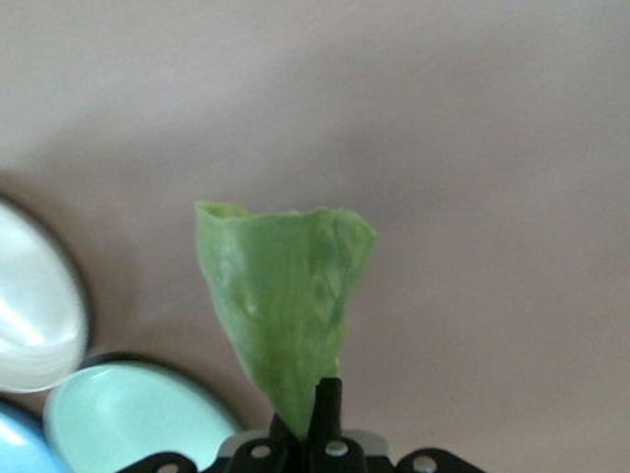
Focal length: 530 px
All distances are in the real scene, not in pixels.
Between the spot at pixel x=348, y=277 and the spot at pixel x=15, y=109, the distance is 344 millimeters.
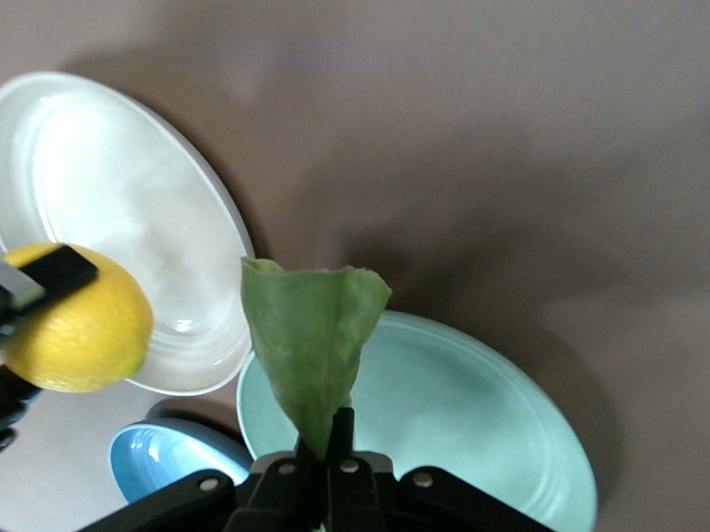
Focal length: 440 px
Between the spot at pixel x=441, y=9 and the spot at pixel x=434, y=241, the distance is 90 millimeters.
